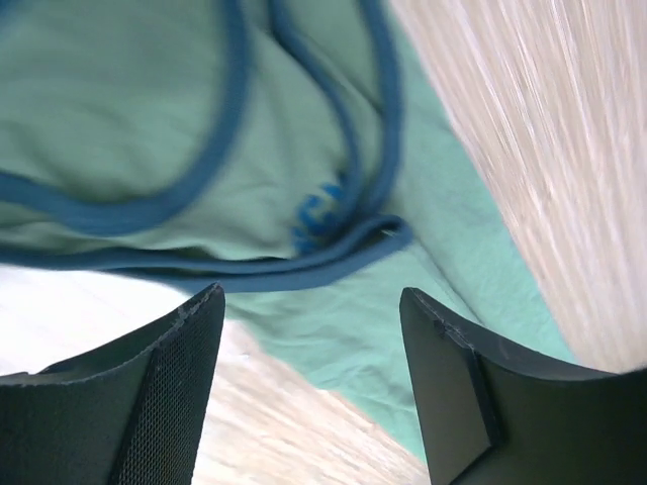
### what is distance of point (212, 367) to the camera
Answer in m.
It's 0.130 m away.

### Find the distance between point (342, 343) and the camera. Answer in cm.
It's 32.6 cm away.

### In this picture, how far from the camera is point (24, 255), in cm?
20.9 cm from the camera.

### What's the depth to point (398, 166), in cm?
It's about 26.6 cm away.

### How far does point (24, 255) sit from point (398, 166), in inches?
~8.9 in

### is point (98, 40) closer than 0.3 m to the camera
Yes.

